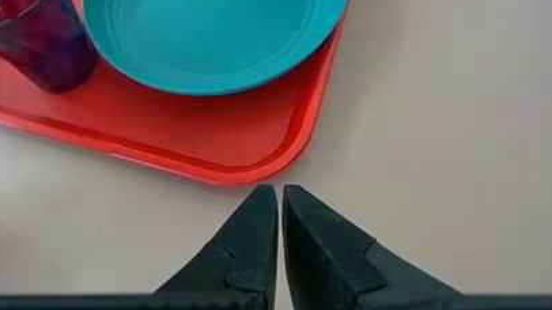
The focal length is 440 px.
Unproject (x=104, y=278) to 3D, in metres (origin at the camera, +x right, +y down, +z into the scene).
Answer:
(-0.146, 0.104, 0.368)

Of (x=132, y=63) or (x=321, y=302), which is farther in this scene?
(x=132, y=63)

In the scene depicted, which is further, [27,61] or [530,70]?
[530,70]

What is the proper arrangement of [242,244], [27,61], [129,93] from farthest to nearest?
[129,93] → [27,61] → [242,244]

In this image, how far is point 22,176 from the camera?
390mm

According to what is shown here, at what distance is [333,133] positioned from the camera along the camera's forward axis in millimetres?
409

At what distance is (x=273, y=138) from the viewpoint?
15.59 inches

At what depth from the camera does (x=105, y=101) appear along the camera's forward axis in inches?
16.27

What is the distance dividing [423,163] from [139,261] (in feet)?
0.854

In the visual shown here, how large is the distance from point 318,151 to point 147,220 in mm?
163

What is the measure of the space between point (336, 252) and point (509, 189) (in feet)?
1.224

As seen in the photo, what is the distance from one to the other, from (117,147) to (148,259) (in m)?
0.099

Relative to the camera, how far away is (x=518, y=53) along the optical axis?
43.8cm

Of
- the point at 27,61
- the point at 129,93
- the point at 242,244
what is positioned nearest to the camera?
the point at 242,244

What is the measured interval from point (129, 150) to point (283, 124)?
0.451 feet

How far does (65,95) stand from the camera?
16.36 inches

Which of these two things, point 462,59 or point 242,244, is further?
point 462,59

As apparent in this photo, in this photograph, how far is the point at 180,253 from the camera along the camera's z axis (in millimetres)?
366

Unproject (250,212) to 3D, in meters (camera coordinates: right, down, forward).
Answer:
(-0.005, 0.011, 0.088)

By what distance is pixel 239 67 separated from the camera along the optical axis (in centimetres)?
40.8

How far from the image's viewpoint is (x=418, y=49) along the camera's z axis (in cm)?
44.1

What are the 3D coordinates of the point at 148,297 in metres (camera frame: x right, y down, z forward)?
(-0.010, 0.012, 0.036)

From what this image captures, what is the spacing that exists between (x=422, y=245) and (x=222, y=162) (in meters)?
0.181
